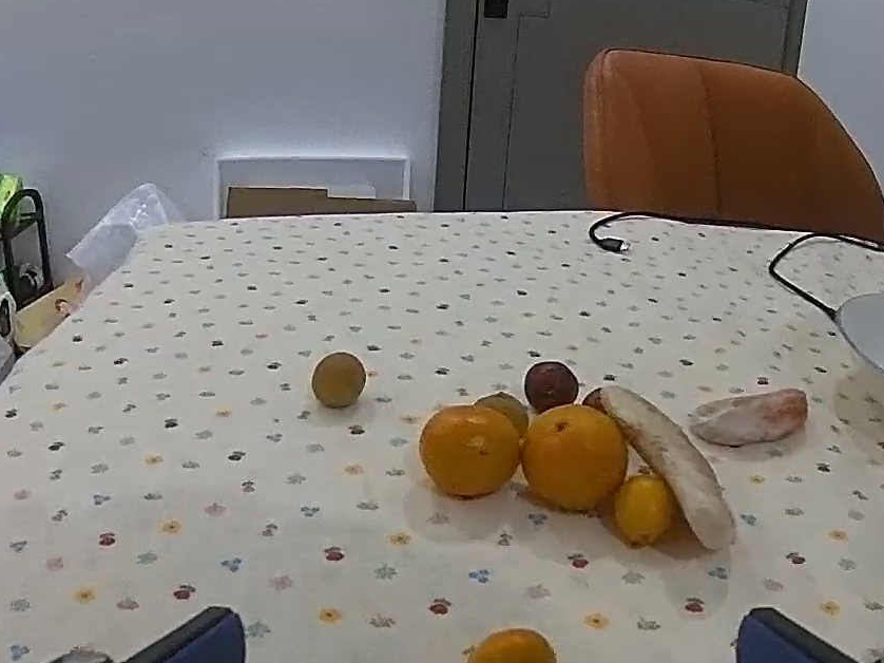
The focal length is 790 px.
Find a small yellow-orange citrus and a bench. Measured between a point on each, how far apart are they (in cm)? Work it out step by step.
Small yellow-orange citrus: pixel (646, 509), depth ≈ 29.0 cm
Bench: pixel (164, 463), depth ≈ 32.0 cm
Offset across the image ≈ 20.0 cm
Depth offset = 32.0 − 29.0 = 3.0 cm
Straight-line distance = √(offset across the image² + depth offset²) = √(20.0² + 3.0²) = 20.2 cm
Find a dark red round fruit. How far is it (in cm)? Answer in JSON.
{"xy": [552, 383], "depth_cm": 37.5}
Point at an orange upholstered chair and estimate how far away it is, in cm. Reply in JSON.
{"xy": [723, 143], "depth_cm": 87.5}
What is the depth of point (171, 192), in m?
1.738
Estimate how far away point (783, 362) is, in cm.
45.3
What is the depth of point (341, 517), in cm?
30.0
